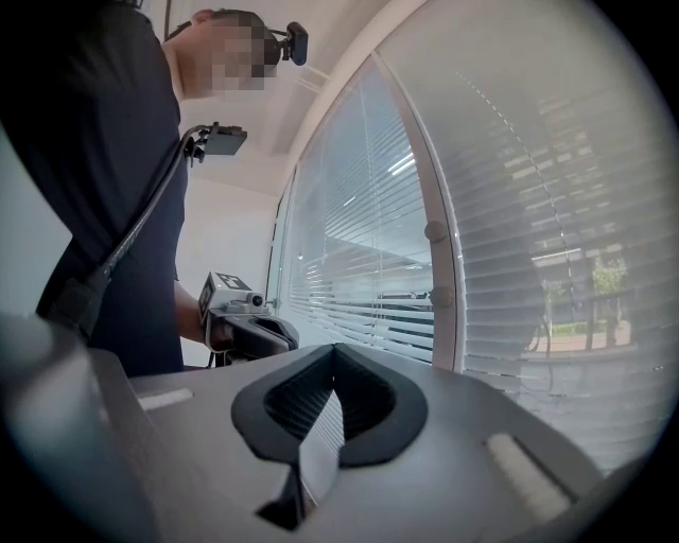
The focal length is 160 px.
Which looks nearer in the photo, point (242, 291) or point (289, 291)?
point (242, 291)

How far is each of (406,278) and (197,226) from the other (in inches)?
88.48

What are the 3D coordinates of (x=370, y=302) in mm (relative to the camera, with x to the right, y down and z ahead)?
(83, 88, 374)

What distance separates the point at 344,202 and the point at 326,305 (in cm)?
37.7

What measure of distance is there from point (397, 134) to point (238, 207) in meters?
2.074

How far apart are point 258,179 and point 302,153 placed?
44.11 inches

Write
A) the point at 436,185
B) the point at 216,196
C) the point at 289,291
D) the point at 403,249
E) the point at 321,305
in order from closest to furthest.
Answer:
the point at 436,185
the point at 403,249
the point at 321,305
the point at 289,291
the point at 216,196

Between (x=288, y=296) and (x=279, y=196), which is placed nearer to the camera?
(x=288, y=296)

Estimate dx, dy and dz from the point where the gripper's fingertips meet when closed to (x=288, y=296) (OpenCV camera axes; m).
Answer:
(-0.277, 0.126, 0.812)

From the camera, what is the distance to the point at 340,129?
26.98 inches

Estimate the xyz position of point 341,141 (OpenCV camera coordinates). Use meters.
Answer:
(0.024, -0.593, 0.651)

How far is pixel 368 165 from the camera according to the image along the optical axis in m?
0.452

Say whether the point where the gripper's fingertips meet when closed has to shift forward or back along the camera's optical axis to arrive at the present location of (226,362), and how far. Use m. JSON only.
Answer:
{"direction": "forward", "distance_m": 0.082}

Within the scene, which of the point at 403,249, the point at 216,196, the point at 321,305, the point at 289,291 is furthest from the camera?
the point at 216,196

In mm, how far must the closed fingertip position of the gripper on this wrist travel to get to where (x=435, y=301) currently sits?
176

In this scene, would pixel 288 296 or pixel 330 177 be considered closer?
pixel 330 177

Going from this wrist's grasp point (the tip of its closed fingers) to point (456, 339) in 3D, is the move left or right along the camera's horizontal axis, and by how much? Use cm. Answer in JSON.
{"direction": "right", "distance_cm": 16.4}

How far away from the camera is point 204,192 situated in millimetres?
1632

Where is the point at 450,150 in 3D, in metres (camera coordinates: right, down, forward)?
(0.202, -0.206, 0.211)

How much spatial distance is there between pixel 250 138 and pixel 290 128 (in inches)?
24.63

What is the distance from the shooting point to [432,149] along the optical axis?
0.237 m

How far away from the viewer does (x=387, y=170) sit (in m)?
0.373

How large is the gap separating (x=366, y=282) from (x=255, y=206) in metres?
2.058

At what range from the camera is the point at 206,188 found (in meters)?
1.649

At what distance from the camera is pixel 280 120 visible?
167.0cm

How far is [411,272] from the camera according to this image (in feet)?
0.925

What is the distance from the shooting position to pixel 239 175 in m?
1.870
